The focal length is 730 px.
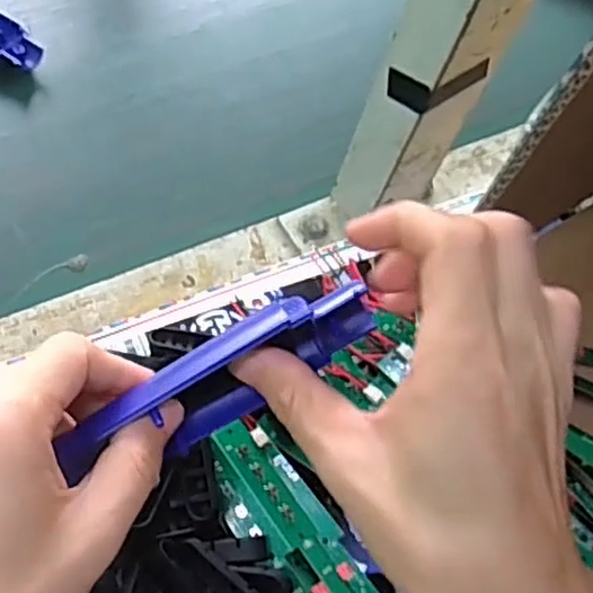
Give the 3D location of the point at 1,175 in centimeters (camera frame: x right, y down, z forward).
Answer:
(-20.9, -8.6, 48.9)

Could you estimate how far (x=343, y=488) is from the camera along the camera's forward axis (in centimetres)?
24.7

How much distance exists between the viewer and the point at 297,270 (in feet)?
1.550

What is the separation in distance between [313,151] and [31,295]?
0.241 meters

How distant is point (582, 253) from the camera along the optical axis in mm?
577

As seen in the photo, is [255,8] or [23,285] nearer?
[23,285]

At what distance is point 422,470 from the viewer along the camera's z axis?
9.15 inches

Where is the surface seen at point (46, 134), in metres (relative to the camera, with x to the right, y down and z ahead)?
(-0.187, -0.121, 0.523)

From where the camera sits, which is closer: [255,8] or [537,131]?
[537,131]

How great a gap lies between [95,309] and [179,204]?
0.358ft

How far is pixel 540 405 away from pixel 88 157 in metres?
0.381

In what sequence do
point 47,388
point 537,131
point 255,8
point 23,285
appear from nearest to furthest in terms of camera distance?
point 47,388 → point 537,131 → point 23,285 → point 255,8

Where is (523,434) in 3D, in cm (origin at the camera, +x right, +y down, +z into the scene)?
(6.4, 4.1, 23.2)

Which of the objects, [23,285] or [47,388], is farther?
[23,285]

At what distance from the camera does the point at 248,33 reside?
62.1 cm

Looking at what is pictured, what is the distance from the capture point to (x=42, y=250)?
46.8cm

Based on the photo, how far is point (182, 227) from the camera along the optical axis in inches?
19.79

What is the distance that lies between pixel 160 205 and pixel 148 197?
1.1 cm

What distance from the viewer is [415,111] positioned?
0.416 meters

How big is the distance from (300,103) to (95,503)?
432mm

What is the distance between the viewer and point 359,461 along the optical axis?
24.5cm

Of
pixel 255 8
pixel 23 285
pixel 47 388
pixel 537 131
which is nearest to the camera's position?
pixel 47 388

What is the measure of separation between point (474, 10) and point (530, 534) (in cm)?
23.7
